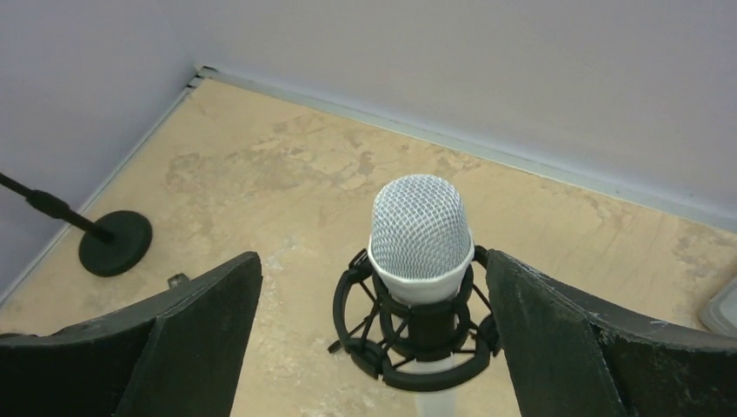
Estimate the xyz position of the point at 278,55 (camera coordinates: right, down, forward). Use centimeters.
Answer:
(-17.0, -27.7, 65.7)

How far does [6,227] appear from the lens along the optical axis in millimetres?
586

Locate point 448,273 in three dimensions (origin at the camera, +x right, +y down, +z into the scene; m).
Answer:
(0.032, 0.026, 0.167)

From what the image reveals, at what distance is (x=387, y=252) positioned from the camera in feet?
0.554

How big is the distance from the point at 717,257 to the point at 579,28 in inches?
14.03

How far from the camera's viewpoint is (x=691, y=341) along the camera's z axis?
0.066m

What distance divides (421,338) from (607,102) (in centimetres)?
43.0

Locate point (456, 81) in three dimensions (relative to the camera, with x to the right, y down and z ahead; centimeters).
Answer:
(11.6, -19.0, 53.9)

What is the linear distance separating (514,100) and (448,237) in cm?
43.2

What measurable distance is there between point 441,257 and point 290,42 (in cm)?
56.9

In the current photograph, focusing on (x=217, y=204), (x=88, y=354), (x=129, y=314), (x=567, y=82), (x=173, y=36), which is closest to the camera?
(x=88, y=354)

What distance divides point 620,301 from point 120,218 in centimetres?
73.4

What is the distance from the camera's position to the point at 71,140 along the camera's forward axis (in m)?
0.629

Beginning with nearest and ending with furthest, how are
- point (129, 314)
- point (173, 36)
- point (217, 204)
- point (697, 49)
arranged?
1. point (129, 314)
2. point (697, 49)
3. point (217, 204)
4. point (173, 36)

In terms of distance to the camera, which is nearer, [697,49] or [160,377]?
[160,377]

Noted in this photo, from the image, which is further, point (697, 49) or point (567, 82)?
point (567, 82)

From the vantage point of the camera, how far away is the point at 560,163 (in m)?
0.578

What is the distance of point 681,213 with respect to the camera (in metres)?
0.526

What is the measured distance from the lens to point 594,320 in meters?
0.081

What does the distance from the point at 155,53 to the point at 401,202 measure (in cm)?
75.9

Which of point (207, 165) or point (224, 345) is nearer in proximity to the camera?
point (224, 345)

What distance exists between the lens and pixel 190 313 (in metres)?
0.091

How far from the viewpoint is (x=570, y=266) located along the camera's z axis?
0.505 meters
